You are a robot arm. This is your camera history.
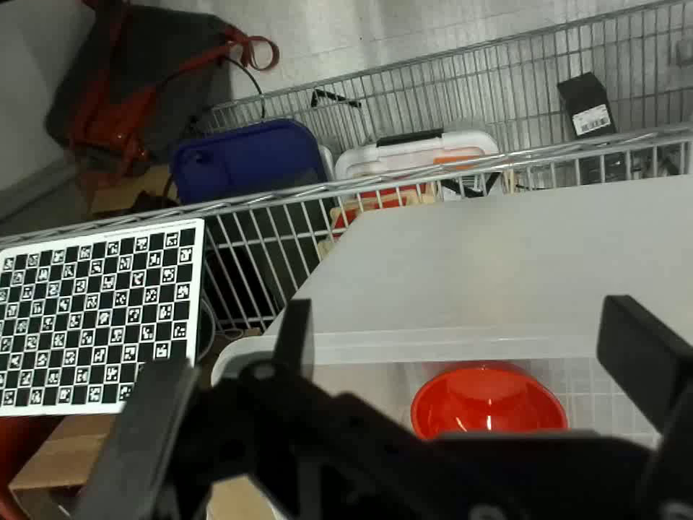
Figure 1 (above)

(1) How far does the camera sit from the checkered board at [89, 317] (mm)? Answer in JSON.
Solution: {"estimate_mm": 617}
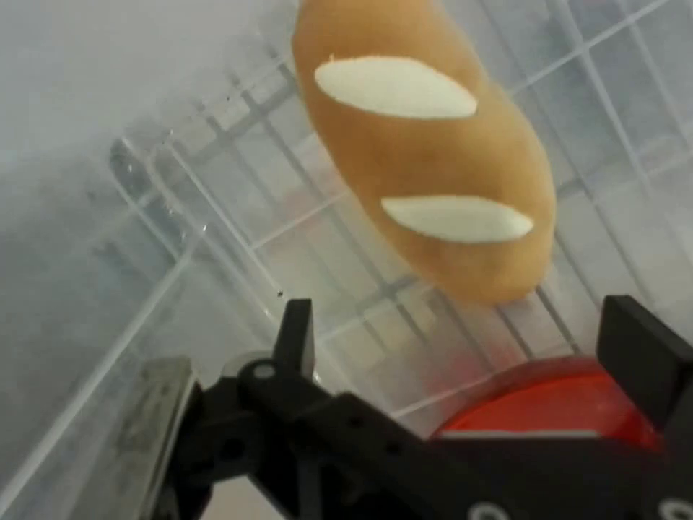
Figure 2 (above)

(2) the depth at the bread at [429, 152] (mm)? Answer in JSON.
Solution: {"estimate_mm": 171}
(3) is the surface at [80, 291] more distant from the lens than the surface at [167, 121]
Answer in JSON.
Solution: {"estimate": false}
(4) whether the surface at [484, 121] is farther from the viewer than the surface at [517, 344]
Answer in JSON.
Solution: {"estimate": false}
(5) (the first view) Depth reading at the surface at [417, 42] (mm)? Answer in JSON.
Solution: {"estimate_mm": 1139}
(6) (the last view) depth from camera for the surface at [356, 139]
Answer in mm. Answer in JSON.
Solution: {"estimate_mm": 176}
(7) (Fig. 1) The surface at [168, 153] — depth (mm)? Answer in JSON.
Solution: {"estimate_mm": 1173}
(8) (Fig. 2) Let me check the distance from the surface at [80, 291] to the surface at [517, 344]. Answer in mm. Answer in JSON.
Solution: {"estimate_mm": 197}
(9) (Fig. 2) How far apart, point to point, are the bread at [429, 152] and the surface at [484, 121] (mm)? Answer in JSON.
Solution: {"estimate_mm": 20}
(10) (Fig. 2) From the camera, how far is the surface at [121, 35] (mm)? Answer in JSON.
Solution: {"estimate_mm": 226}
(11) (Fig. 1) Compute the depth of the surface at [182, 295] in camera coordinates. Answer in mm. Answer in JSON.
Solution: {"estimate_mm": 582}
